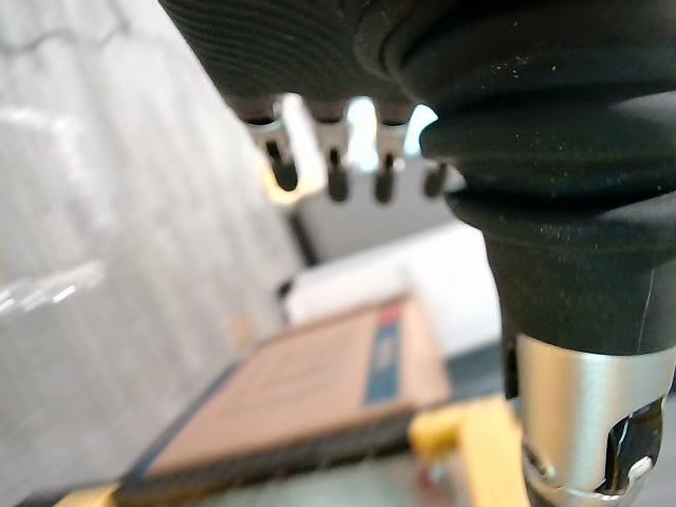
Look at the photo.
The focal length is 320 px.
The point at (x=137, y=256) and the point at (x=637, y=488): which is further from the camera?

The point at (x=137, y=256) is more distant.

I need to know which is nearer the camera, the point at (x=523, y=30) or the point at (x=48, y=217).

Closer: the point at (x=523, y=30)

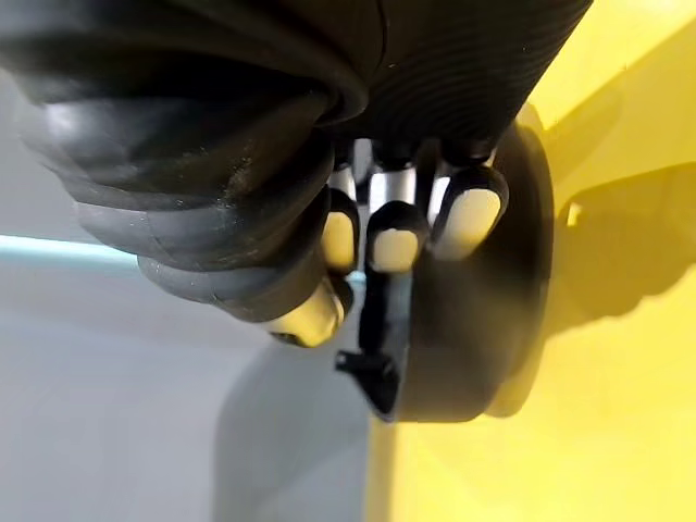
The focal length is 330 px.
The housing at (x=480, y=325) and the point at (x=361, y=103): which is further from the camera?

The housing at (x=480, y=325) is more distant.

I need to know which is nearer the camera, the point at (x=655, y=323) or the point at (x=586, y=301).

Closer: the point at (x=655, y=323)

